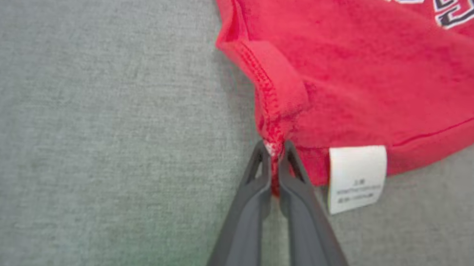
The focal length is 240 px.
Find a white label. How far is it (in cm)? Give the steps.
Pixel: (357, 179)
Opposite edges: (357, 146), (357, 207)
Size in the image = 207 − 146 = 61 px
Real size ≈ 2.8 cm
Distance from the camera = focal length × real size ÷ size in the image = 240 × 2.8 ÷ 61 = 11.0 cm
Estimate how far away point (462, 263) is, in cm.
10.7
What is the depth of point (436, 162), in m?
0.128
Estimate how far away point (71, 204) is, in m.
0.091
